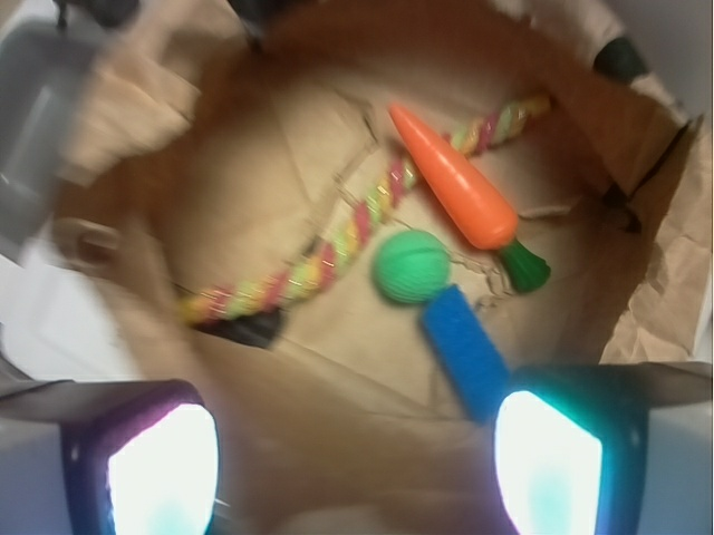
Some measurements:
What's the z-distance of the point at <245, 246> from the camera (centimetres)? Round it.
Around 23 centimetres.
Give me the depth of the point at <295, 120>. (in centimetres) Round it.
Around 24 centimetres.
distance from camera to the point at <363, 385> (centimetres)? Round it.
Around 22 centimetres.
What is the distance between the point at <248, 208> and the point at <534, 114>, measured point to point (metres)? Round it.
Around 0.18 metres.
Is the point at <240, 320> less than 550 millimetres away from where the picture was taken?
Yep.
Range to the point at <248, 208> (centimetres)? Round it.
Around 23 centimetres.
